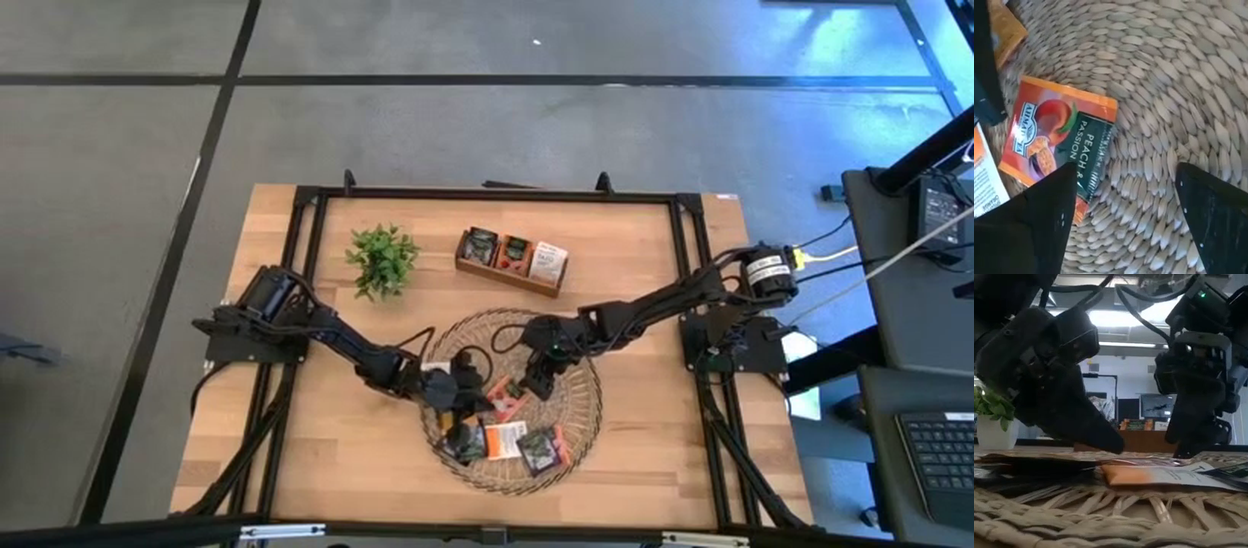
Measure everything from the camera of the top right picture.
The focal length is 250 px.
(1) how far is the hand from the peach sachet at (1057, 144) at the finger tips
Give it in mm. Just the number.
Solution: 47
